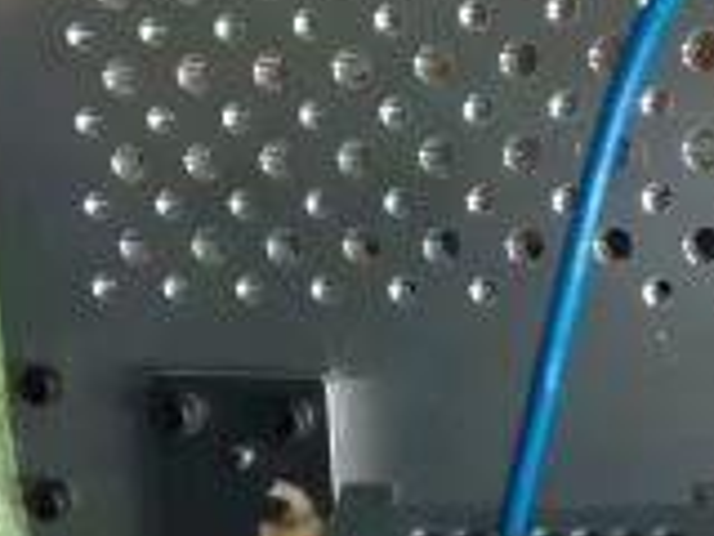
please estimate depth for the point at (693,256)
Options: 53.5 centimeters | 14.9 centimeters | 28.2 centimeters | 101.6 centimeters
28.2 centimeters
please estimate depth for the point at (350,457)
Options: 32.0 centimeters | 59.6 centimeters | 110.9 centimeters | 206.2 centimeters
32.0 centimeters
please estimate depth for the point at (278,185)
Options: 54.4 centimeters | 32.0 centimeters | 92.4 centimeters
32.0 centimeters
